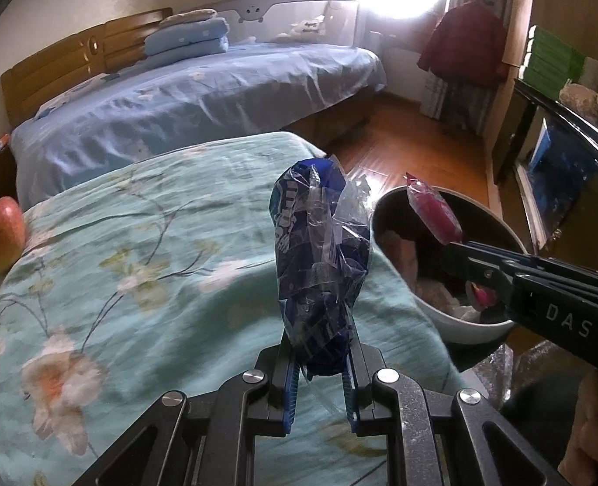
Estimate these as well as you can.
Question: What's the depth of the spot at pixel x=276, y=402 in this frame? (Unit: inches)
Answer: Maybe 2.7 in.

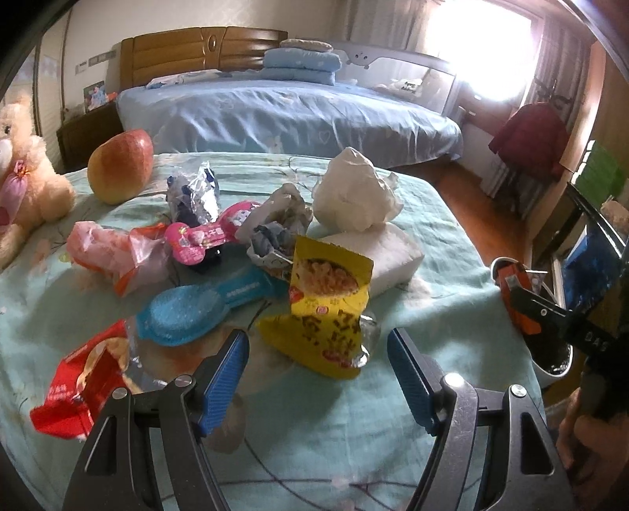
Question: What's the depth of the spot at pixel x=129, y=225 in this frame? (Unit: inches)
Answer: Maybe 7.3 in.

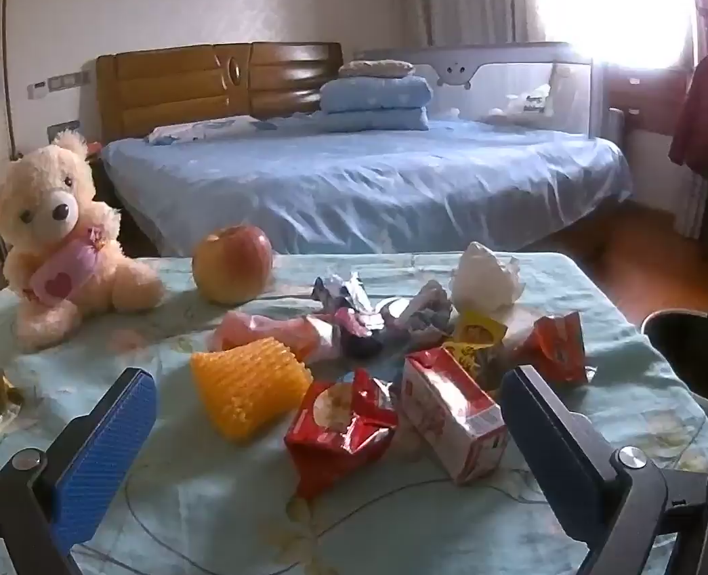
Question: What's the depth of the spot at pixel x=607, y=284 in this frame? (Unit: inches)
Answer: Maybe 56.7 in.

